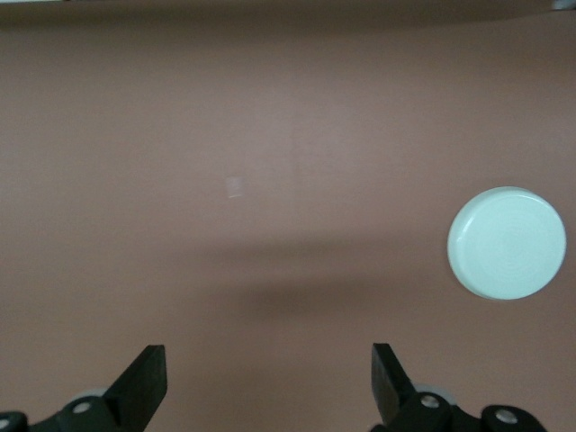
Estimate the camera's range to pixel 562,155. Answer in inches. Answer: It's 21 in away.
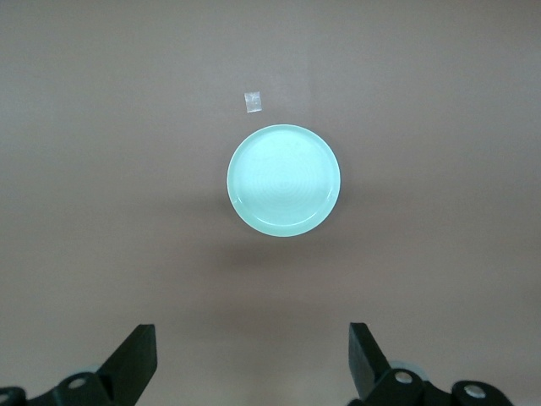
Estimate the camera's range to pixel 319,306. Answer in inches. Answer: It's 23 in away.
